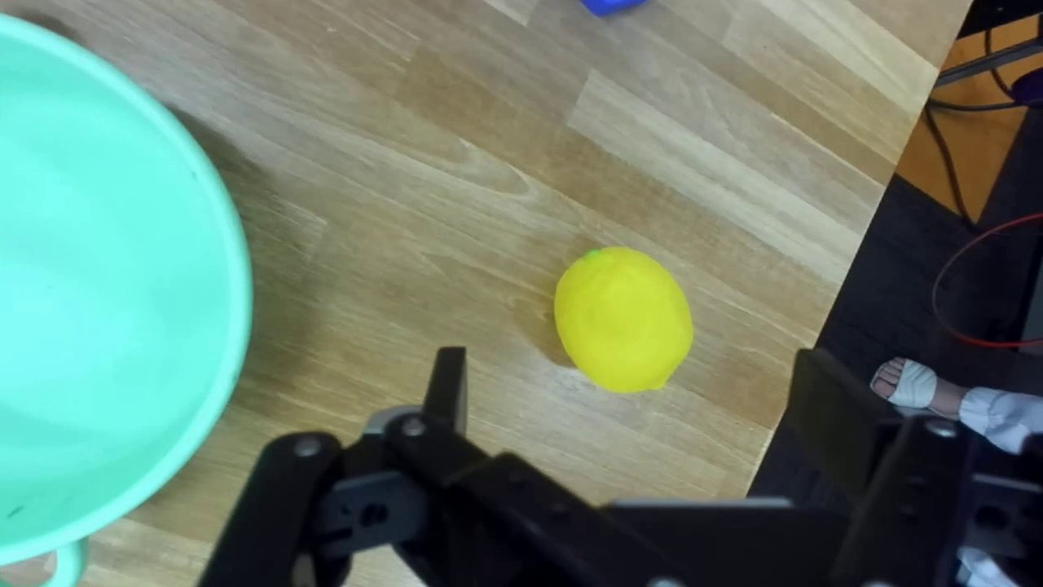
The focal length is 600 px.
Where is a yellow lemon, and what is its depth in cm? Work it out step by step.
Location: (621, 306)
Opposite edges: (566, 270), (676, 367)
Size in pixels = √((676 - 566)² + (367 - 270)²) = 147 px
Actual size ≈ 5.6 cm
Depth = focal length · actual size / size in pixels = 600 · 5.6 / 147 = 22.9 cm
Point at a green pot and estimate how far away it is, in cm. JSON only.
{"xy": [125, 259], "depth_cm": 21.5}
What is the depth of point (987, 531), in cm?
11.6
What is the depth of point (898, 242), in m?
1.25
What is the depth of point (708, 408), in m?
0.28
